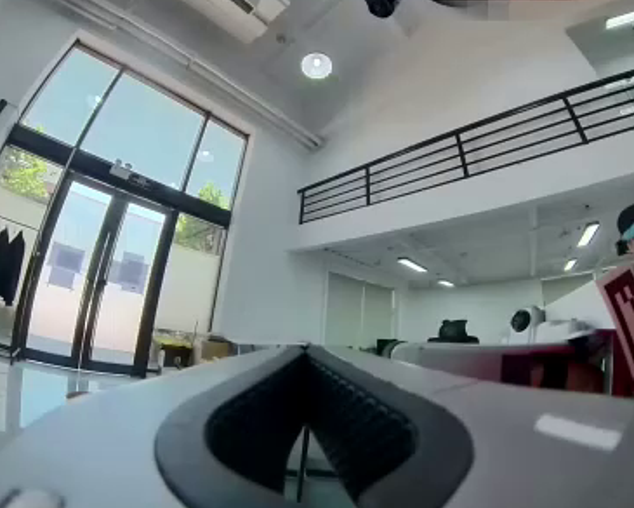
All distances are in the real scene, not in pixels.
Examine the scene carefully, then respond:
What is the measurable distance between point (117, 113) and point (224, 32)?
8.223 ft

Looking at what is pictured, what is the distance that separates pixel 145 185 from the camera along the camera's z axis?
10.794ft

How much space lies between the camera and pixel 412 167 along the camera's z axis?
3759 millimetres

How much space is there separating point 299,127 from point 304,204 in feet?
5.118

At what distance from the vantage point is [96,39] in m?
2.365

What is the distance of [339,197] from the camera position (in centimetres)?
462.5

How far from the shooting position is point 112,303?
2.893 m

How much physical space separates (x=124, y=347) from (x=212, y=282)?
1.609m

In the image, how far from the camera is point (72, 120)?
248.3 cm

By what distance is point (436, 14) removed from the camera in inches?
139.65

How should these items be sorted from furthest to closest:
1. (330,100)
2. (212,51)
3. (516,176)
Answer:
(330,100)
(212,51)
(516,176)

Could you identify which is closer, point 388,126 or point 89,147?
point 89,147

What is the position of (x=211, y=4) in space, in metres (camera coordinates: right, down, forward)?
(-1.541, -3.634, 2.677)

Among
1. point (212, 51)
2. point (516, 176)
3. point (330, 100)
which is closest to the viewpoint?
point (516, 176)

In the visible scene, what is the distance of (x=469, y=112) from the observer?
3.253 metres

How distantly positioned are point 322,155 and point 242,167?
1.702 meters

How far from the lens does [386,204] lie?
3.892m

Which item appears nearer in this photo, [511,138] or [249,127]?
[511,138]

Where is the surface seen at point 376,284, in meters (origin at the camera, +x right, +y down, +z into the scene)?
(1.619, 0.850, 7.224)

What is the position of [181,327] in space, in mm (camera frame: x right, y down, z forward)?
(-1955, 1120, 3568)

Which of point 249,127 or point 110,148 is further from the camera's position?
point 249,127

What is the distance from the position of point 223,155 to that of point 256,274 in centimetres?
223.3

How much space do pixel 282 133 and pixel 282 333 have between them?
13.000ft
